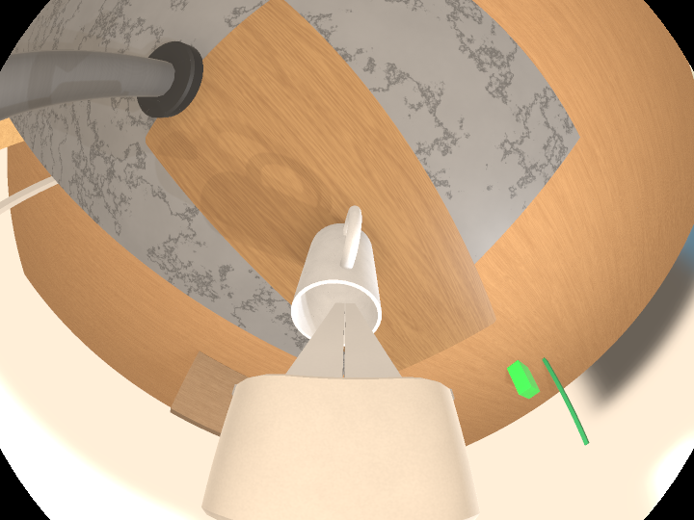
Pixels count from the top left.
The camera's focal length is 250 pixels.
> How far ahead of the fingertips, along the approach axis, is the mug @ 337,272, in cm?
4.4 centimeters more.
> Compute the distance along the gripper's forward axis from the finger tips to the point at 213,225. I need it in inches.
It's 5.6 inches.
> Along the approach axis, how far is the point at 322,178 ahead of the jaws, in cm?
Roughly 14.0 centimeters.
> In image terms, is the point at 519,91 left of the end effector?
no
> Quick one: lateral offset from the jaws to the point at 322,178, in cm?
Something like 2.5 centimeters left.
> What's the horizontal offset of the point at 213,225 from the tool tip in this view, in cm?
Maybe 15.9 centimeters left.
